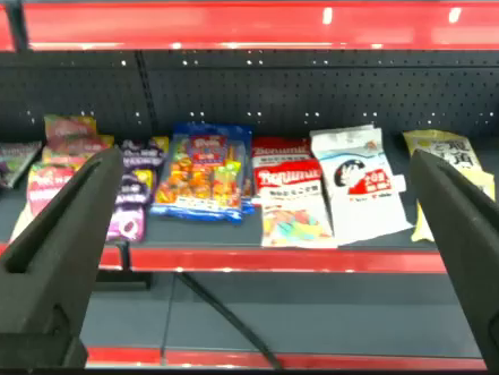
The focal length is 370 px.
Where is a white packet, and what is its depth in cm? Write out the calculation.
Location: (362, 189)
Opposite edges: (346, 128), (375, 236)
Size in pixels = sqrt((375 - 346)^2 + (236 - 128)^2) = 112 px
Actual size: about 21.2 cm
Depth = focal length * actual size / size in pixels = 370 * 21.2 / 112 = 70.0 cm
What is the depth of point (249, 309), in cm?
94.5
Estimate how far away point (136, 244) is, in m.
0.626
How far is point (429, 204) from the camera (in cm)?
11.6
